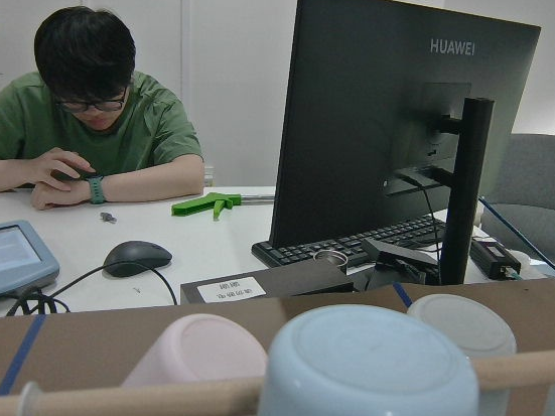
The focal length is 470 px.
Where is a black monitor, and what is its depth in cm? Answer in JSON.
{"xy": [385, 68], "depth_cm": 59.1}
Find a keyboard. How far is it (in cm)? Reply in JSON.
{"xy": [414, 234], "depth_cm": 97.3}
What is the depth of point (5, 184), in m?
1.020
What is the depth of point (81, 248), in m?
0.834
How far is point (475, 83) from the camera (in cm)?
72.3
